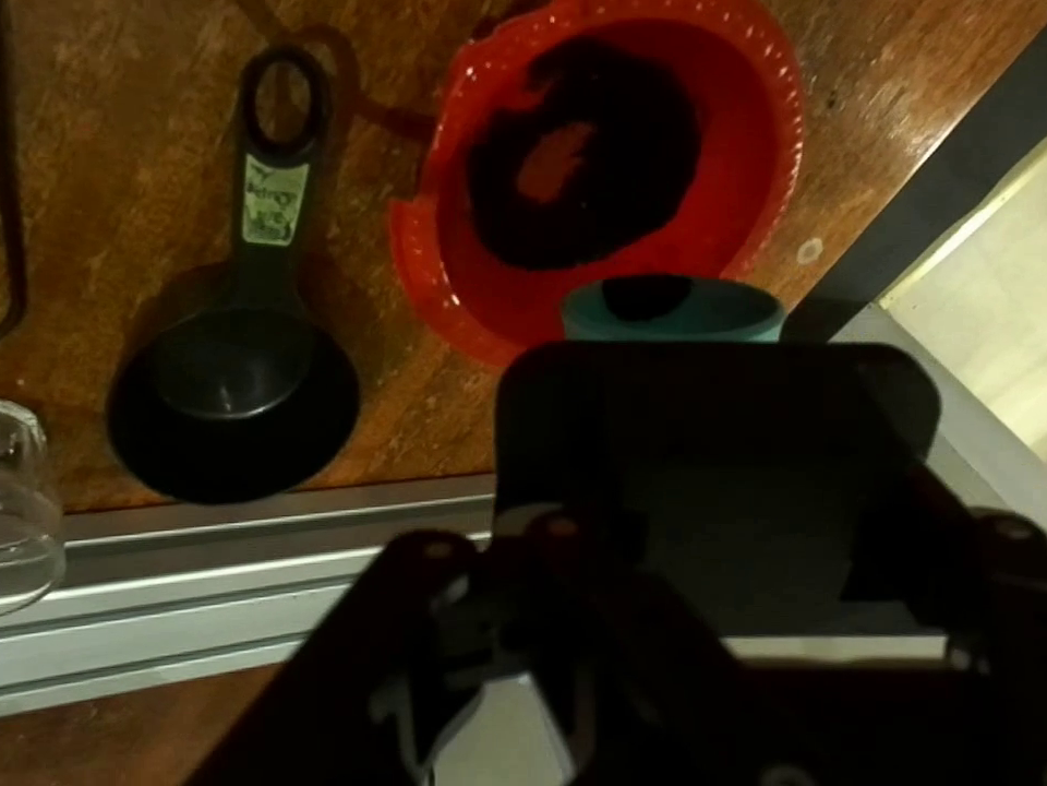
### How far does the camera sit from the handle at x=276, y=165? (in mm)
The handle at x=276, y=165 sits about 224 mm away.

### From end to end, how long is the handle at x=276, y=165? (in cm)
Around 7.7 cm, longest side.

